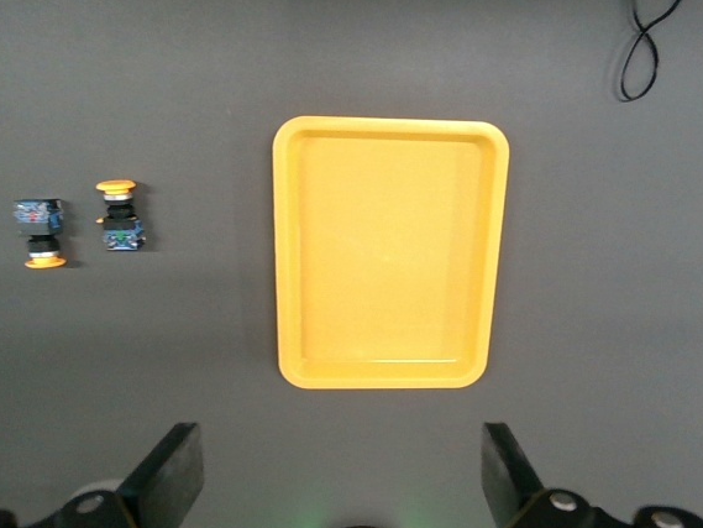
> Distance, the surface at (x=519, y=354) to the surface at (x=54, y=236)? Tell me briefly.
Somewhere around 60.7 centimeters.
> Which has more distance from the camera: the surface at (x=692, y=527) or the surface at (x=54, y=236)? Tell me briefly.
The surface at (x=54, y=236), by depth.
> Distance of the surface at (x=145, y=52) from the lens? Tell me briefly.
Depth: 52.8 centimeters.
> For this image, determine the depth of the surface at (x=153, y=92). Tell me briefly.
54.0 centimeters or so.
